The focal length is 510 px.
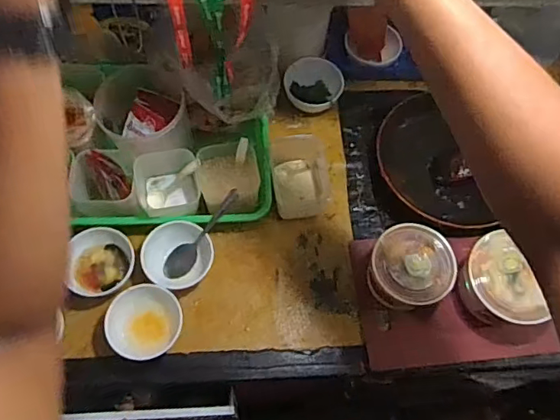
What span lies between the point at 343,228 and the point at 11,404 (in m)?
0.524

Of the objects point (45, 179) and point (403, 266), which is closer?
point (45, 179)

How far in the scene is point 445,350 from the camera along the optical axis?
68.8 cm

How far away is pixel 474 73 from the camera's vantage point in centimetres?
35.9

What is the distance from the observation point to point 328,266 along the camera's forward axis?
29.00 inches

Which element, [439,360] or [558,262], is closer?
[558,262]

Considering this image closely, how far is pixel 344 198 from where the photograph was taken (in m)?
0.776

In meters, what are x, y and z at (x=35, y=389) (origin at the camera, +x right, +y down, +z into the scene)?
(-0.151, 0.111, 0.317)

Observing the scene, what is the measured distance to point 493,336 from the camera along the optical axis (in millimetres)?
674

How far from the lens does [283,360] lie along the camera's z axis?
681 millimetres

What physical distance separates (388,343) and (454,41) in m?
0.456

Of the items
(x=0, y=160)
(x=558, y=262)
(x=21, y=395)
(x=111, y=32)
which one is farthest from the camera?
(x=111, y=32)

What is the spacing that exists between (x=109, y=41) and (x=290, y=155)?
309 mm

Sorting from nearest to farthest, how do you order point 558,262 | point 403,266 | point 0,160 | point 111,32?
1. point 0,160
2. point 558,262
3. point 403,266
4. point 111,32

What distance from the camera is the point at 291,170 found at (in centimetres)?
76.4

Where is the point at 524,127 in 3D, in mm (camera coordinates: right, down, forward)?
(167, -56, 349)

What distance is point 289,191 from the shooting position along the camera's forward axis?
75.2cm

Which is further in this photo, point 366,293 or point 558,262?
point 366,293

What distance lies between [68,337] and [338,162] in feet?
1.493

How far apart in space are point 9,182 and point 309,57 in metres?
0.615

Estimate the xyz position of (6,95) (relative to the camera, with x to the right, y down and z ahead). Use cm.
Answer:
(-13.3, -5.6, 24.9)

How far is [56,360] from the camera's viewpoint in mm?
352

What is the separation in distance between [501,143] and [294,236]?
41.2 centimetres
